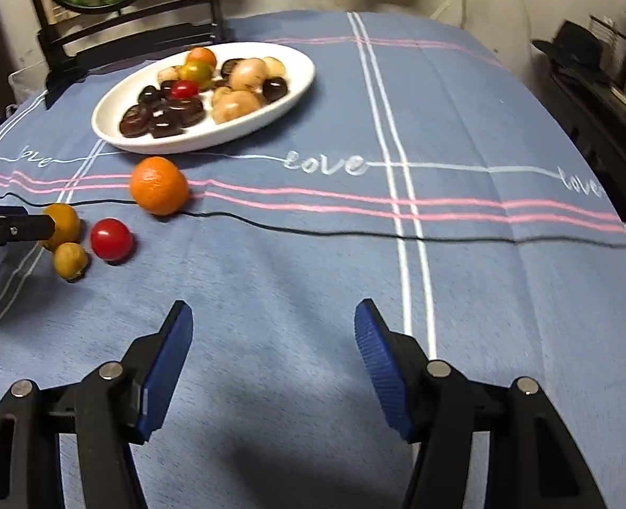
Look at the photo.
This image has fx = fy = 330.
closest to cam between the spot at pixel x=148, y=478 and the spot at pixel x=375, y=186? -> The spot at pixel x=148, y=478
how far is it the spot at pixel x=375, y=186 to the spot at pixel x=320, y=300
Answer in centimetres. Round it. -> ~10cm
The spot at pixel x=254, y=226 vs the spot at pixel x=463, y=5: is the first one farther from the camera? -> No
Could you estimate how far the spot at pixel x=453, y=22 is from the camera in centimetres? Round it. -> ~83cm
Quick one: depth of the spot at pixel x=353, y=253 in centimetres? Round it. -> ~20cm
